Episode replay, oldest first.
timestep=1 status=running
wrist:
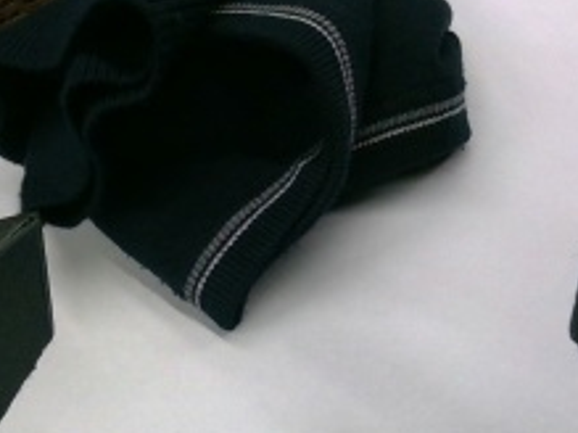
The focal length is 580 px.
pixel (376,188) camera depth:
24.7 cm
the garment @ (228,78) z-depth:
22.3 cm
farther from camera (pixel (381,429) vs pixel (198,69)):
pixel (198,69)
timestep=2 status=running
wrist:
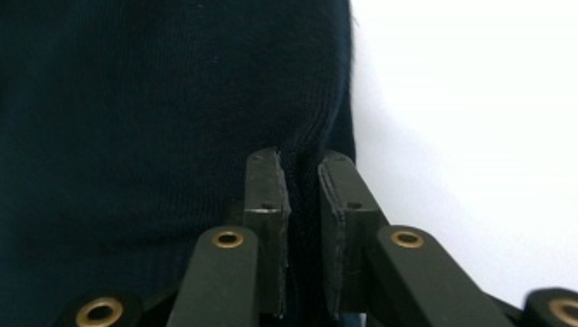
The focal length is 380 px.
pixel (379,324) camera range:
7.3 cm
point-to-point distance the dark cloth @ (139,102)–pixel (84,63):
3.9 cm
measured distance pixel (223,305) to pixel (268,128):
9.4 cm
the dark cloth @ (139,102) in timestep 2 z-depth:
16.2 cm
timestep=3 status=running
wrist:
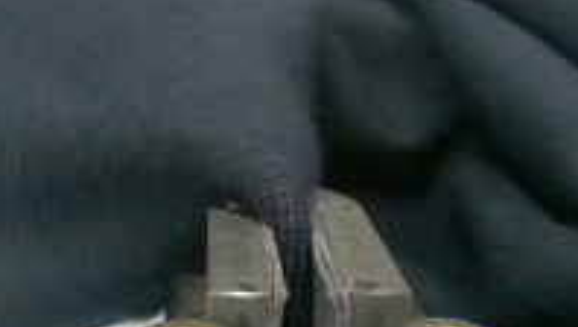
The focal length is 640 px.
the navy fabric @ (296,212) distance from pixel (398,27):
8.7 cm
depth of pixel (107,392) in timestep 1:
19.9 cm
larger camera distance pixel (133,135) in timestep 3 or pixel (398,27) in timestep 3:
pixel (398,27) in timestep 3
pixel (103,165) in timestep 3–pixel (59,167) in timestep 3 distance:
0.7 cm
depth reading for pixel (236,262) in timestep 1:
20.2 cm
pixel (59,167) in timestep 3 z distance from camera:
10.1 cm
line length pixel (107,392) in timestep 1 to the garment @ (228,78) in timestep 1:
12.5 cm
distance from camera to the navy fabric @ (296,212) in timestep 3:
10.1 cm
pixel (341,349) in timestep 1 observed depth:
19.7 cm
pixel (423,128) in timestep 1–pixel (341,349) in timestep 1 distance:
9.3 cm
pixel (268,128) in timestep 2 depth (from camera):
14.3 cm
